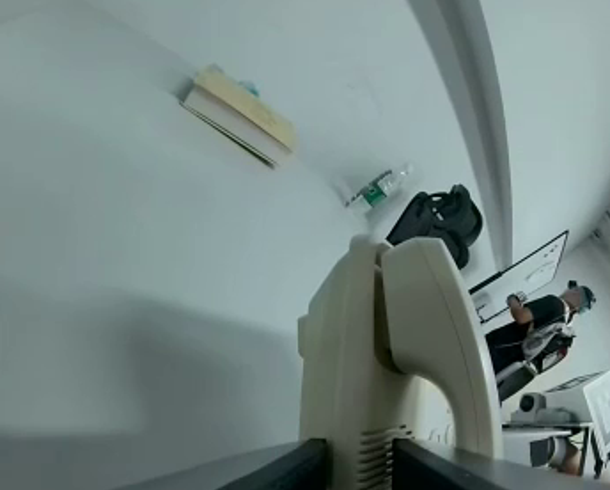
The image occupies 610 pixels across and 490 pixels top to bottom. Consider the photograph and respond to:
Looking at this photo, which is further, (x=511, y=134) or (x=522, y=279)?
(x=522, y=279)

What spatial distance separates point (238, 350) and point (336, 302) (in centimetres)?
14.8

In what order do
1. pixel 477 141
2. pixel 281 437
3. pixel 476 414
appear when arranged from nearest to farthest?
1. pixel 476 414
2. pixel 281 437
3. pixel 477 141

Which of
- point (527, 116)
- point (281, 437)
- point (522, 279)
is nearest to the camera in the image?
point (281, 437)

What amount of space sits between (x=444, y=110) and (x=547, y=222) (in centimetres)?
183.5

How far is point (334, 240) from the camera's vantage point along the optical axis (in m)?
0.594

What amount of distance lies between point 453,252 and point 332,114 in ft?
2.524

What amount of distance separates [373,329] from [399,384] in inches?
1.11

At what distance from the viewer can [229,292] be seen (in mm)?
269

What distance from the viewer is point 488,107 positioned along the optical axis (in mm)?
1075

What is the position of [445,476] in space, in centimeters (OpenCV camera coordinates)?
(4.1, 6.9, 5.3)

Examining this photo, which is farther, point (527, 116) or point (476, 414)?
point (527, 116)

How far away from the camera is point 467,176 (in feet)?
4.857

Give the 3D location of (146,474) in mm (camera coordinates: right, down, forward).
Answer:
(-99, 121, 110)

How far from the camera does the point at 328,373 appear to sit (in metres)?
0.105

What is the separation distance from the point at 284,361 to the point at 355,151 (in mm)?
1085

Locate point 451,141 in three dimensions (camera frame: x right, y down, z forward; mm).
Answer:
(711, -565, 1253)

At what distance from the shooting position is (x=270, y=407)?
0.203 metres

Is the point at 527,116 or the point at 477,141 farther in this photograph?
the point at 477,141

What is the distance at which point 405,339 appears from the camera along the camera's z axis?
0.331ft

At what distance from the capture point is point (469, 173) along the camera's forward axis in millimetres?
1456

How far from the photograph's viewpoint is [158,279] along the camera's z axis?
8.58 inches

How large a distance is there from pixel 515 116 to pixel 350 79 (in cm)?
79.9
